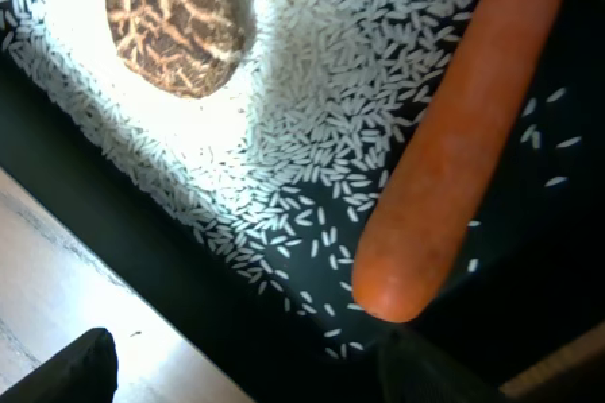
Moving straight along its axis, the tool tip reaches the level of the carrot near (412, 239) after 4.8 cm.
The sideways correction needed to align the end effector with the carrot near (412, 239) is 5.3 cm right.
